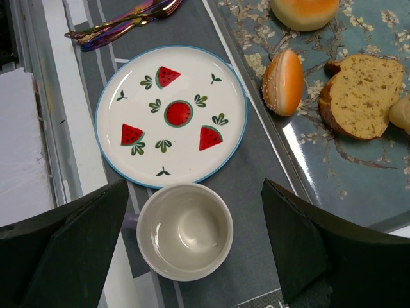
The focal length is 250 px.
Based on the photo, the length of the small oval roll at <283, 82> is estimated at 0.079 m.
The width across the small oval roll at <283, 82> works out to 0.049 m.
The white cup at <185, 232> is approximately 0.081 m in width.
